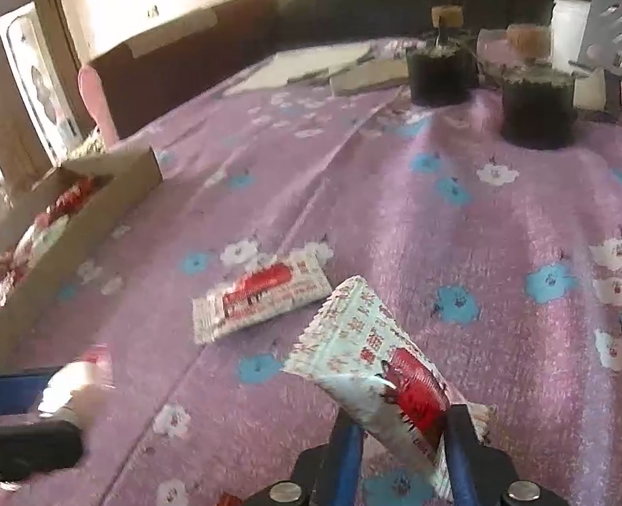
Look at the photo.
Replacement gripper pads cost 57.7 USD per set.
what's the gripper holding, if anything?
a small wrapped packet
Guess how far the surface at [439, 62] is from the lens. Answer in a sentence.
The camera is 33.7 centimetres from the surface at [439, 62].
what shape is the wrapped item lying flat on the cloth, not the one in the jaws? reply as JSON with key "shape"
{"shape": "rectangular"}
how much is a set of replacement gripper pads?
A set of replacement gripper pads costs 57.7 USD.
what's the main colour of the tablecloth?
The tablecloth is mainly a pinkish purple.
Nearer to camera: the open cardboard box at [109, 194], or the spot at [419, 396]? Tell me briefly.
Going with the spot at [419, 396].
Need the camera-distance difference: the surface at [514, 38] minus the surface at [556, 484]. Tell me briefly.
Something like 14.6 centimetres.
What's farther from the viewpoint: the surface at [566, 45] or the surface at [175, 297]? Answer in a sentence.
That would be the surface at [566, 45].
